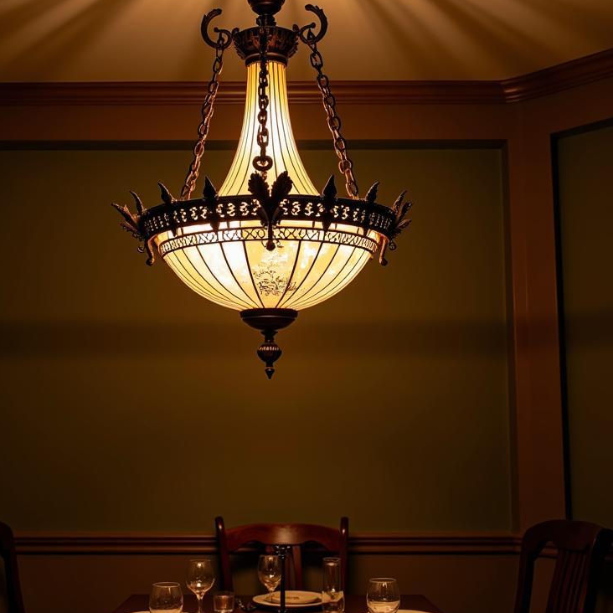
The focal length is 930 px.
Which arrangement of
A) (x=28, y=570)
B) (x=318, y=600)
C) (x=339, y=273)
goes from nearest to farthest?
(x=339, y=273) → (x=318, y=600) → (x=28, y=570)

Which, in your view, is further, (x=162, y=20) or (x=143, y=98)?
(x=143, y=98)

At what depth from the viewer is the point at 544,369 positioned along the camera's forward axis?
3.35 meters

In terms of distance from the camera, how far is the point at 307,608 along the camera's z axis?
9.00 feet

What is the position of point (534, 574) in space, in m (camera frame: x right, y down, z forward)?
(0.80, 0.94, 3.32)

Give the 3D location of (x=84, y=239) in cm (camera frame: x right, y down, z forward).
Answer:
(-84, -25, 346)

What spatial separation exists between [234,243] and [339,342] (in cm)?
151

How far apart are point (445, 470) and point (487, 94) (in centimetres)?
141

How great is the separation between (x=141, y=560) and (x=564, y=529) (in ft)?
4.82

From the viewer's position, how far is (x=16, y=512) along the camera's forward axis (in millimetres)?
3345

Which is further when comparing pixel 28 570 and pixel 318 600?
pixel 28 570

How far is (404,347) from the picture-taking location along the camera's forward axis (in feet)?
11.3

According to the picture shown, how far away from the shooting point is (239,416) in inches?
134

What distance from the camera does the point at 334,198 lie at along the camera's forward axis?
6.42ft

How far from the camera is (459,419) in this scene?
11.2 feet

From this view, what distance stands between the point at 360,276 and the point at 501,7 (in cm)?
113

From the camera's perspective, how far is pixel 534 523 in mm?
3329

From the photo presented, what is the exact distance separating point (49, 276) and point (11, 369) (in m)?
0.37

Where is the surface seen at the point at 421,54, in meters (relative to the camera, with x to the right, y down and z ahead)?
(0.39, -0.86, 3.15)

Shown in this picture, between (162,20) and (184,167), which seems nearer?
(162,20)

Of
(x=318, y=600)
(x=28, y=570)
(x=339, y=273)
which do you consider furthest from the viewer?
(x=28, y=570)

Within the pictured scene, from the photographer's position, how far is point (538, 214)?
3412 mm

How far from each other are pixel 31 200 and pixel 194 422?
3.42 feet
